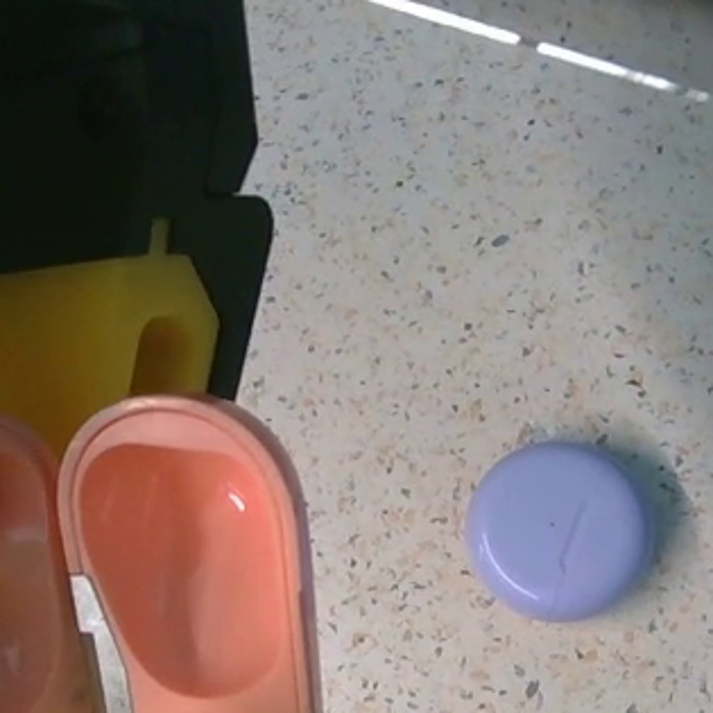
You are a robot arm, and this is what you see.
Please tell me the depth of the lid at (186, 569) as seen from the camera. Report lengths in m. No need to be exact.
around 0.08 meters
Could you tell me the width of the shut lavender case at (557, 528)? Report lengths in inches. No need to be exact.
around 2 inches
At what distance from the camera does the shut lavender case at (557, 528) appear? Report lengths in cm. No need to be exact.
around 23 centimeters
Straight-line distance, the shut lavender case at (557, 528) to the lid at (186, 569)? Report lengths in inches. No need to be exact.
around 7 inches
